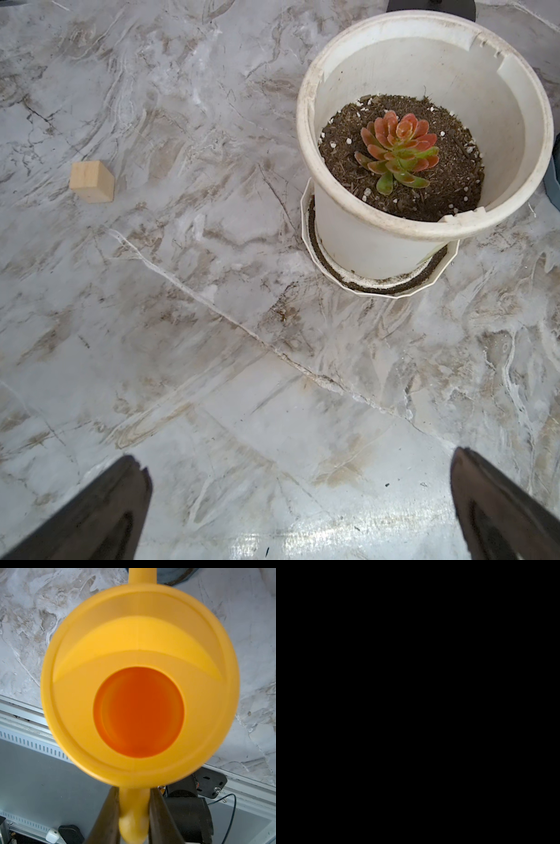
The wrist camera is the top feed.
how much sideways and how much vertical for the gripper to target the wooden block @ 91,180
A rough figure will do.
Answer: 22 centimetres to the left; 4 centimetres up
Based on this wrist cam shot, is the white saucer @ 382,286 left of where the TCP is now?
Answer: No
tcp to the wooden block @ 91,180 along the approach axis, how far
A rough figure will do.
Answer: 28 centimetres
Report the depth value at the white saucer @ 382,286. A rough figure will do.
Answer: 32 centimetres
